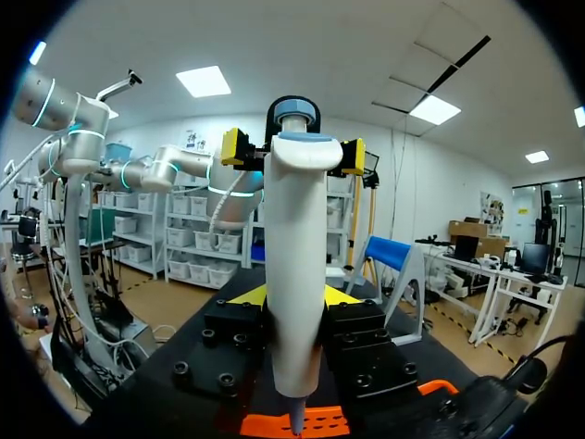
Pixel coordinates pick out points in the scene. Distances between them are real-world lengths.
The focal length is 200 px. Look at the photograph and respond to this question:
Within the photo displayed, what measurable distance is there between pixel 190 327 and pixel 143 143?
12.831 feet

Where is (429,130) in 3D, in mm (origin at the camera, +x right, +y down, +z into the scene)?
(2250, -1455, 2370)

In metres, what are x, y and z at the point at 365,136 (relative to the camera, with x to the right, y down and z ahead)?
(1.128, -1.287, 2.702)

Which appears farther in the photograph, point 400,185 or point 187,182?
point 400,185

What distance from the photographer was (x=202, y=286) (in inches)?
92.97

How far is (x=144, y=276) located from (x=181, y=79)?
2.743 m

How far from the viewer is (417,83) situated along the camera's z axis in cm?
144.6

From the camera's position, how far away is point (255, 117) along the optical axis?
2715 millimetres

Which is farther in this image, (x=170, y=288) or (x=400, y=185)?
(x=400, y=185)

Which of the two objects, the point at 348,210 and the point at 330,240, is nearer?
the point at 348,210

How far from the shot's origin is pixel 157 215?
230.0 centimetres

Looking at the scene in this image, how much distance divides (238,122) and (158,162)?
2498mm

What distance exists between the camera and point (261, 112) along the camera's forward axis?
2.710 metres

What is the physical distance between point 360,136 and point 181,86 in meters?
2.722

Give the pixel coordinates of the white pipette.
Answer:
(297, 267)

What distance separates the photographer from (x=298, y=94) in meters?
2.153

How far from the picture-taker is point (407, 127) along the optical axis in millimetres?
2517

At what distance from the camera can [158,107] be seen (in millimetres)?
2272
